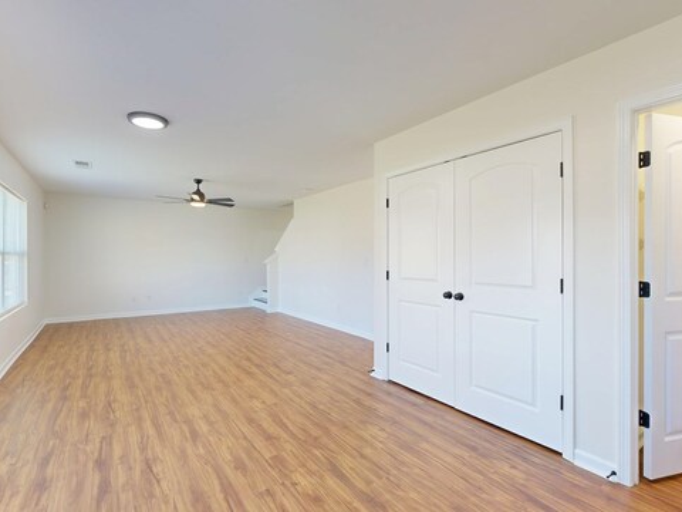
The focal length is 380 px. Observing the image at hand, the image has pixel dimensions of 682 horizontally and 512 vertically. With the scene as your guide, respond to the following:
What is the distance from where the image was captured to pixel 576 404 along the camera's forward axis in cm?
239

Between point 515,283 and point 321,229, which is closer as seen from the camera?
point 515,283

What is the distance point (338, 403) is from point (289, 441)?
2.49ft

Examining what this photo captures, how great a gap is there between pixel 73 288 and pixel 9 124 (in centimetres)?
472

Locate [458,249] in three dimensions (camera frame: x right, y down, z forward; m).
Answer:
(0.92, -0.05, 3.09)

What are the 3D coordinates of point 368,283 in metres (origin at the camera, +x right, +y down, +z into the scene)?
(0.39, 0.42, 5.73)

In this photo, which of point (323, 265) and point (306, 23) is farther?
point (323, 265)

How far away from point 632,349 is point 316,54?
7.89 ft

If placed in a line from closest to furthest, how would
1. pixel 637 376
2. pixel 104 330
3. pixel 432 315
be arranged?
pixel 637 376, pixel 432 315, pixel 104 330

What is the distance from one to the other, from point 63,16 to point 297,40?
1137 mm

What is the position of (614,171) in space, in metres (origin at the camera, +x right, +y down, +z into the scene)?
(1.51, -0.47, 2.22)

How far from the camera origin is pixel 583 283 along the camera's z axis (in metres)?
2.36

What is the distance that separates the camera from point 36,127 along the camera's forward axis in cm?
320

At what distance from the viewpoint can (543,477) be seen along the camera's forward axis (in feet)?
7.28

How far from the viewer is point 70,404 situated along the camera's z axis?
3.03 m

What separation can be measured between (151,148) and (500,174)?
134 inches

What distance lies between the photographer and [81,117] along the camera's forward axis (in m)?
2.98

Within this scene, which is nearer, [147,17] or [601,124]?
[147,17]

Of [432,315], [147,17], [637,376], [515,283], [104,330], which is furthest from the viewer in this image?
[104,330]

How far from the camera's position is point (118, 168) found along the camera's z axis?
15.5 ft

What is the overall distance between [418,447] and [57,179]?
20.1ft

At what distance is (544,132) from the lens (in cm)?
252

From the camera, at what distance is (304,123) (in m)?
3.29
